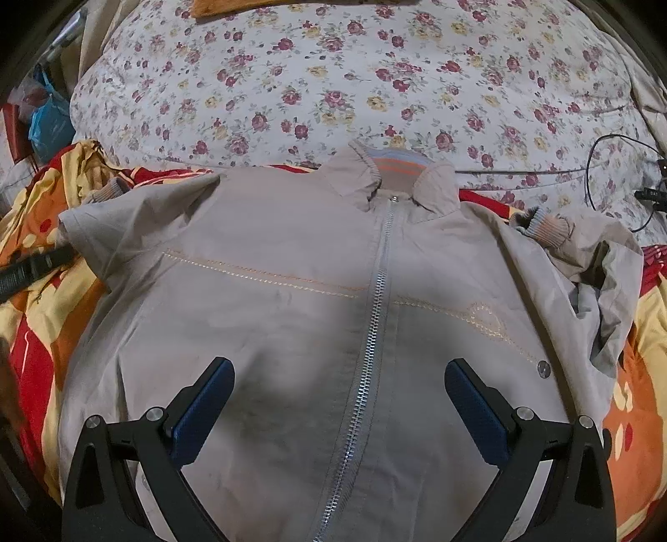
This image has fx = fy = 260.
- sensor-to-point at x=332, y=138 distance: 12.0 in
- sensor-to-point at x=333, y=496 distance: 3.8 in
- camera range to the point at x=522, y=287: 7.5 in
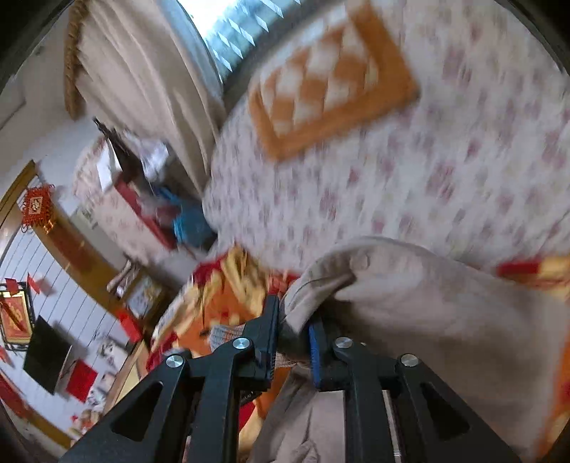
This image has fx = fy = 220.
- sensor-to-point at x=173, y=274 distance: 61.3 in
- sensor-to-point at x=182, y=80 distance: 23.3 in
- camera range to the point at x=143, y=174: 41.6 in
